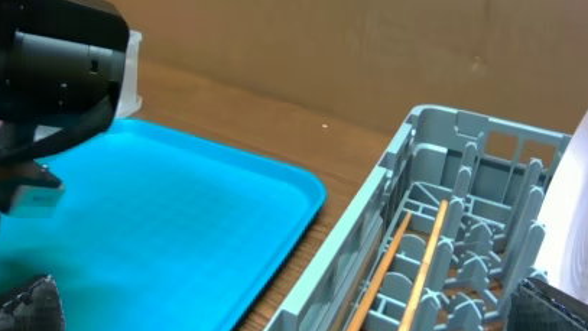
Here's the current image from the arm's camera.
- How far apart are pixel (252, 127) and pixel (153, 78) in real space, point to point?
- 23.7 cm.
- Give me the depth of pixel (252, 127).
- 63.2 cm.
- What's the distance to pixel (110, 304) from the camera position?
- 33.7 cm.
- checking depth order, pixel (330, 166) or pixel (153, 78) nearer the camera?
- Pixel (330, 166).
- How far is pixel (512, 35) from where the picture was taken?
- 53.7 cm.
- Taking 33 cm as the threshold, is pixel (129, 80) beyond it from the camera?
- Yes.
- Give me the depth of pixel (351, 161).
- 57.4 cm.
